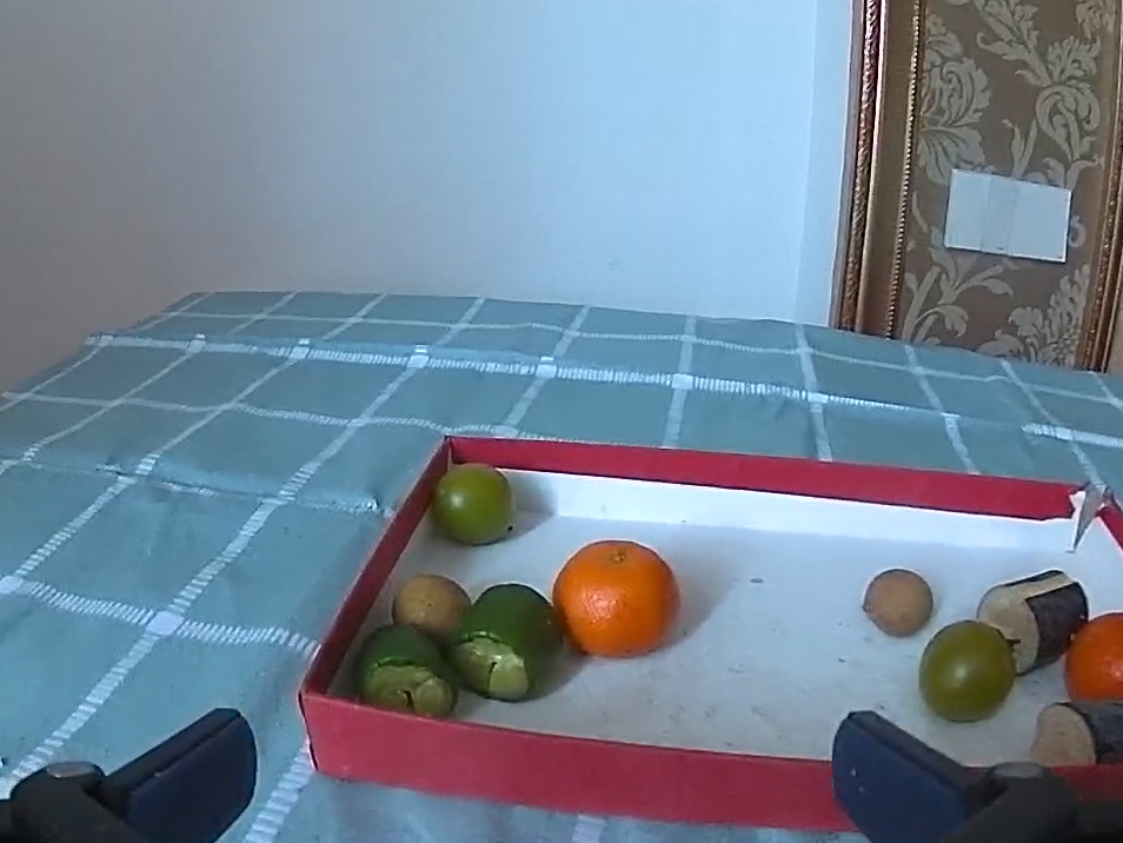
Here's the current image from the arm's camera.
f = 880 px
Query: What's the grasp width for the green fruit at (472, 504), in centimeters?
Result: I'd say 3.5 centimeters.
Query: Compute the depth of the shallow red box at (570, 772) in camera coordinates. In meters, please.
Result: 0.233 meters from the camera.
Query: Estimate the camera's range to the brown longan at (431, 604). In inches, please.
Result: Roughly 11.5 inches.
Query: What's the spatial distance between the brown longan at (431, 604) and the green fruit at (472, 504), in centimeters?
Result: Somewhere around 7.5 centimeters.
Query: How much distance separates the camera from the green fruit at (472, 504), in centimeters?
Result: That's 36.0 centimeters.
